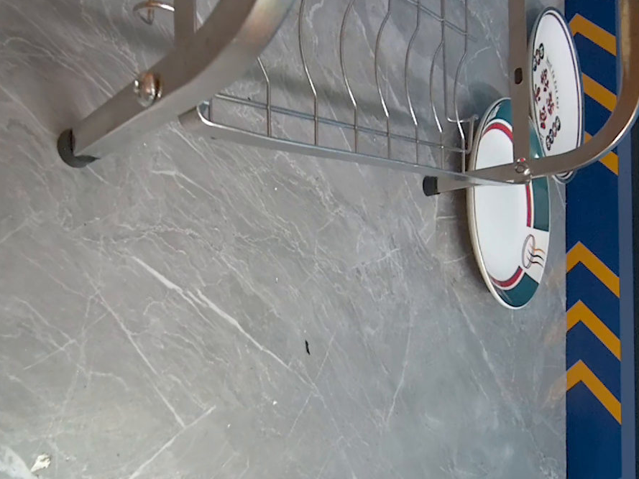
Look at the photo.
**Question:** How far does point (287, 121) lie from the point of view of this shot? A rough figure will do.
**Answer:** The depth is 31 cm.

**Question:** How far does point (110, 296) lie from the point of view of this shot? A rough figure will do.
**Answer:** The depth is 21 cm.

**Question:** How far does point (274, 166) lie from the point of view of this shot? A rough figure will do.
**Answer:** The depth is 30 cm.

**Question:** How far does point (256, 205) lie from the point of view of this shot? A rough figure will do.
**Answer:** The depth is 29 cm.

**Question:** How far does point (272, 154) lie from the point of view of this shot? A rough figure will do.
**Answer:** The depth is 30 cm.

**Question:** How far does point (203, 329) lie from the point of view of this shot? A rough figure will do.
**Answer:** The depth is 25 cm.

